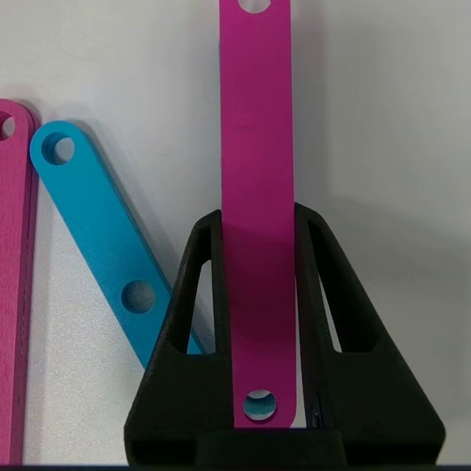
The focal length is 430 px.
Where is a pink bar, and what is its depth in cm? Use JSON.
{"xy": [256, 86], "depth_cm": 11.0}
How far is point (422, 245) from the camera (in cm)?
12.7
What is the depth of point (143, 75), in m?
0.133
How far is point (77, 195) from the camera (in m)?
0.127
